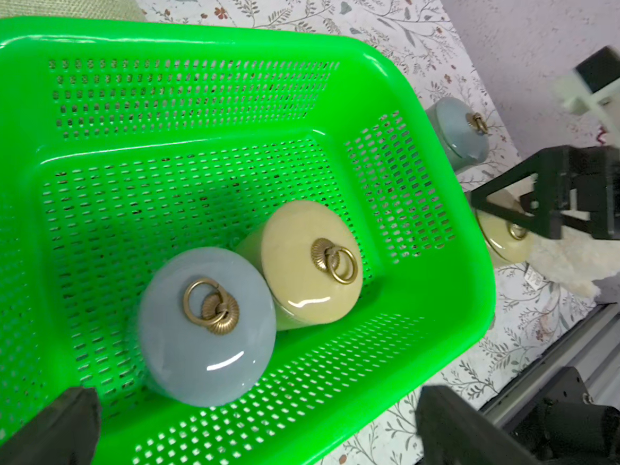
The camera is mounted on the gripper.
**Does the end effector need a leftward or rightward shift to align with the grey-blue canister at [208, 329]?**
Left

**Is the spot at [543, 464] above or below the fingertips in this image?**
Below

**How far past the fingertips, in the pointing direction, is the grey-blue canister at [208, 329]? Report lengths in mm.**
75 mm

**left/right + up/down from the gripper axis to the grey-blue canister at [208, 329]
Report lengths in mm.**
33 mm left, 50 mm down

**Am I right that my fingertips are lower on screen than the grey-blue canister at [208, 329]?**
Yes

